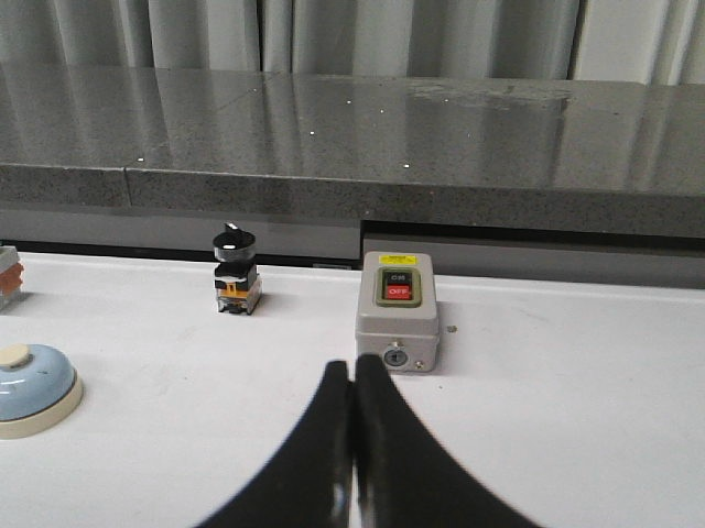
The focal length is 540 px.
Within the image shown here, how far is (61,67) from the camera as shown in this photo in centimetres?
102.8

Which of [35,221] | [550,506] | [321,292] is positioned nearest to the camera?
[550,506]

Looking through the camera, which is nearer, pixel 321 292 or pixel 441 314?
pixel 441 314

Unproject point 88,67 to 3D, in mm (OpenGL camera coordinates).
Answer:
(-492, 348, -1035)

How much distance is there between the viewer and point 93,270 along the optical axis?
532 mm

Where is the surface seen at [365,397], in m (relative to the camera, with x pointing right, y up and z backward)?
(0.003, -0.025, -0.093)

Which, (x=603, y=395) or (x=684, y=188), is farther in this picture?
(x=684, y=188)

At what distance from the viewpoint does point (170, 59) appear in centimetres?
106.8

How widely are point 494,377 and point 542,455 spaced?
7.2cm

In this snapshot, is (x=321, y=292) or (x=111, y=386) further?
(x=321, y=292)

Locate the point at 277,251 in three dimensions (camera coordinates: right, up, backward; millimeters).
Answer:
(-73, 0, -550)

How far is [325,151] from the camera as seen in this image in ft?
1.881

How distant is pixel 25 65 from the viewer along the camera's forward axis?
104.6 centimetres

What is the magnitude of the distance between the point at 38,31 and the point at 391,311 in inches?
42.58

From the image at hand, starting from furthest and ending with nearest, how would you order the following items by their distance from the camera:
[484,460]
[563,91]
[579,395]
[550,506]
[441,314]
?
1. [563,91]
2. [441,314]
3. [579,395]
4. [484,460]
5. [550,506]

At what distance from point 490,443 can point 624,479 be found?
75mm

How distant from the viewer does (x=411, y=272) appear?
0.427 metres

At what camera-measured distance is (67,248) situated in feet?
1.862

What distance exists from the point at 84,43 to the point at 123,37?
86 millimetres

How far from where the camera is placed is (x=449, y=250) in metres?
0.525

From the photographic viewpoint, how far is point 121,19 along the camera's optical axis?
1.046 meters

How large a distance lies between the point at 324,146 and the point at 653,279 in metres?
0.352

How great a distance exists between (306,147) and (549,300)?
290mm
